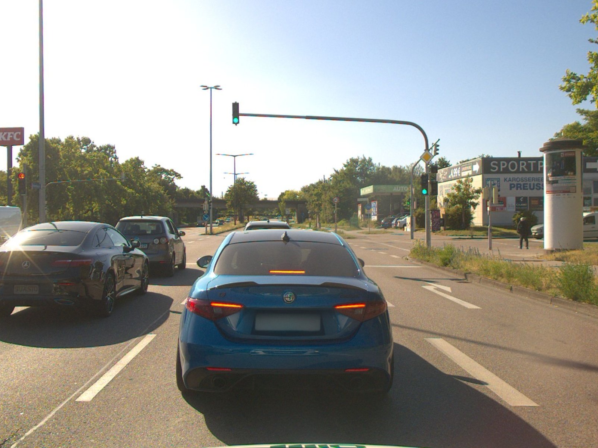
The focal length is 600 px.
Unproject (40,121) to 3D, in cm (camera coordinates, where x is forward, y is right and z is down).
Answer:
(2501, -1083, -410)

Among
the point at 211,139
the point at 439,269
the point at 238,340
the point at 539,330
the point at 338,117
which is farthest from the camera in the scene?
the point at 211,139

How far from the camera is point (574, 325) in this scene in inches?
369

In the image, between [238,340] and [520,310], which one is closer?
[238,340]

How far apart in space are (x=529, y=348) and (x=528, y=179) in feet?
171

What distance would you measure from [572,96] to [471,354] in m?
22.4

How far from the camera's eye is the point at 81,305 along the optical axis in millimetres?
8591

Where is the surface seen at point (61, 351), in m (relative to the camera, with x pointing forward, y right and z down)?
(6.90, -2.73, 1.40)

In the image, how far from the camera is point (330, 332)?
4.63m

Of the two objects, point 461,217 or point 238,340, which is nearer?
point 238,340

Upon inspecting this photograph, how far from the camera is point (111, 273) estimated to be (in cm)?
967

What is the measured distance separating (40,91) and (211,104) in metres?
36.6

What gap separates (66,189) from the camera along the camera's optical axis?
70.2m

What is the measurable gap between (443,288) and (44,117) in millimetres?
18784

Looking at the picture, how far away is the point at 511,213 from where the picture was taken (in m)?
56.1

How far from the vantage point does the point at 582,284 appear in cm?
1123

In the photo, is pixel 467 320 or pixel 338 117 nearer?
pixel 467 320

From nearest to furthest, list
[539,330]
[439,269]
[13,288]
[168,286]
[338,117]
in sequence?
[13,288] → [539,330] → [168,286] → [439,269] → [338,117]

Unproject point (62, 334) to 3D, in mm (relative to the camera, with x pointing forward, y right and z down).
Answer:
(7963, -3139, 1397)

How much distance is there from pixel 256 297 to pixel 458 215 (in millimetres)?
52375

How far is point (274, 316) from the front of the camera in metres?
4.59

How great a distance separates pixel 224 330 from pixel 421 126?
2160cm

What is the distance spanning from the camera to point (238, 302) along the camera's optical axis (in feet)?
15.0
